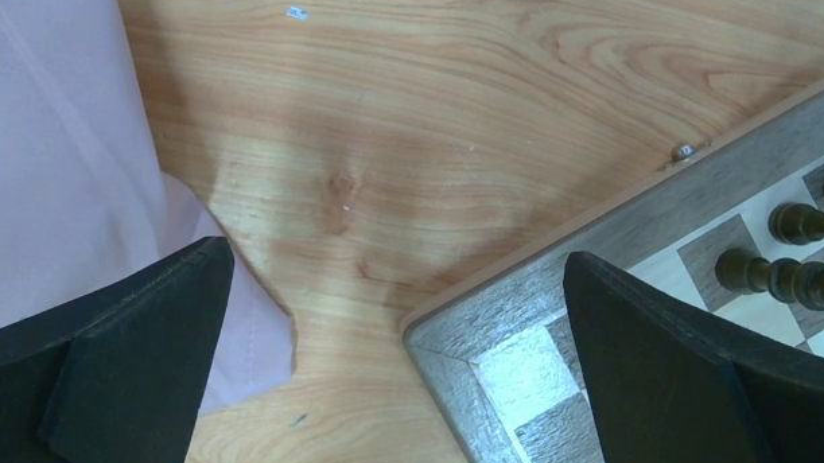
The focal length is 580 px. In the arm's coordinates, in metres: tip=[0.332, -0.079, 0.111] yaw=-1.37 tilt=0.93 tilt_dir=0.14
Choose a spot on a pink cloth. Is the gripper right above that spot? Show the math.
Pink cloth: pixel (0, 201)
Where the gripper would land: (377, 241)
Gap right in the image ≈ -0.122 m
Gap up in the image ≈ 0.013 m
Image right, in the arm's axes = (cos(yaw), sin(yaw)) = (cos(-1.37), sin(-1.37)) = (0.199, -0.980)
Image up, in the arm's axes = (-sin(yaw), cos(yaw)) = (0.980, 0.199)
Move = gap right × image right + gap up × image up = -0.122 × (0.199, -0.980) + 0.013 × (0.980, 0.199) = (-0.012, 0.122) m
Target = tip + move = (0.332, -0.079) + (-0.012, 0.122) = (0.320, 0.043) m
Distance to move = √((-0.012)² + 0.122²) = 0.123 m
Lined up (within 0.02 m)? 0.123 ≥ 0.02, so no
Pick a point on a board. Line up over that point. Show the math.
Board: pixel (489, 342)
Where the gripper would land: (377, 241)
Gap right in the image ≈ 0.043 m
Gap up in the image ≈ -0.037 m
Image right, in the arm's axes = (cos(yaw), sin(yaw)) = (cos(-1.37), sin(-1.37)) = (0.199, -0.980)
Image up, in the arm's axes = (-sin(yaw), cos(yaw)) = (0.980, 0.199)
Move = gap right × image right + gap up × image up = 0.043 × (0.199, -0.980) + (-0.037) × (0.980, 0.199) = (-0.028, -0.050) m
Target = tip + move = (0.332, -0.079) + (-0.028, -0.050) = (0.304, -0.129) m
Distance to move = √((-0.028)² + (-0.050)²) = 0.057 m
Lined up before moving (within 0.02 m)? 0.057 ≥ 0.02, so no
